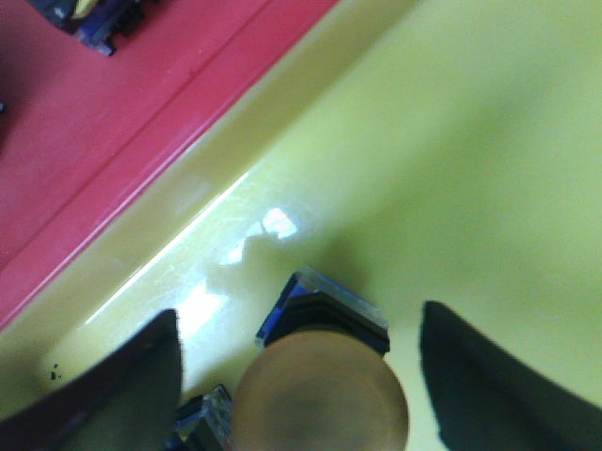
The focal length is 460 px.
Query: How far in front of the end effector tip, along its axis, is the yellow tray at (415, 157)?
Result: 6.8 cm
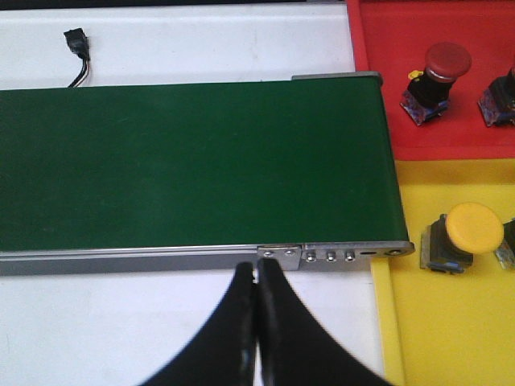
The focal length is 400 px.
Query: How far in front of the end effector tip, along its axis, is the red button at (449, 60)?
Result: 26.1 cm
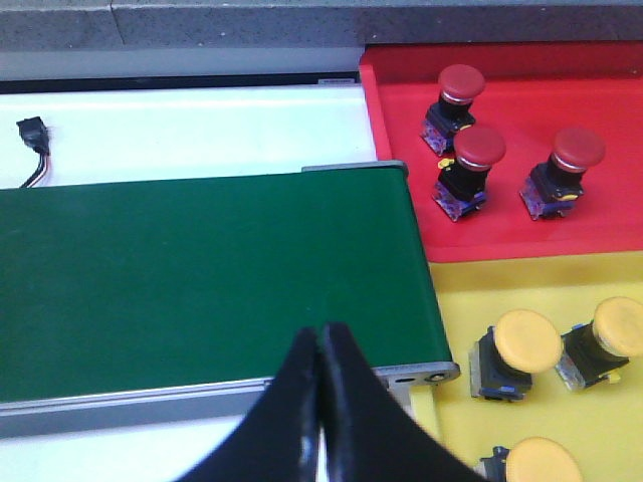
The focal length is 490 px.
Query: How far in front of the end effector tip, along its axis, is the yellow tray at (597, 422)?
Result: 16.9 cm
